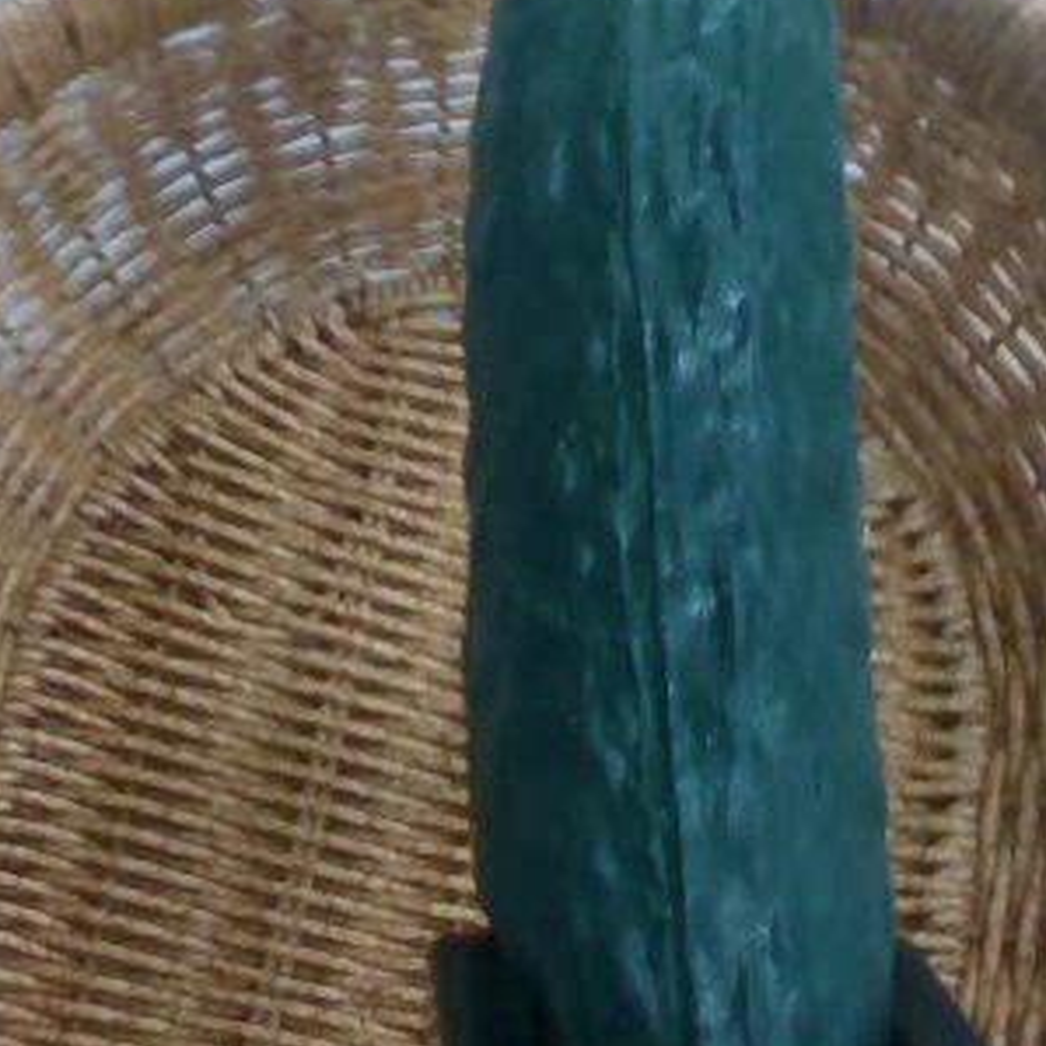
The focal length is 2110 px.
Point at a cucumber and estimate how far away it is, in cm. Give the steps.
Position in the image: (680, 778)
Endpoints: (472, 620), (866, 597)
Size in pixels = sqrt((866 - 472)**2 + (620 - 597)**2) = 395 px
Physical size ~ 3.0 cm
Depth = focal length * physical size / size in pixels = 2110 * 3.0 / 395 = 16.0 cm
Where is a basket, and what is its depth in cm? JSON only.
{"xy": [1, 813], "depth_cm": 37.6}
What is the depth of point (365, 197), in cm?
39.2
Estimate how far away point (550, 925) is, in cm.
15.2
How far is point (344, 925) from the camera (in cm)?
36.7
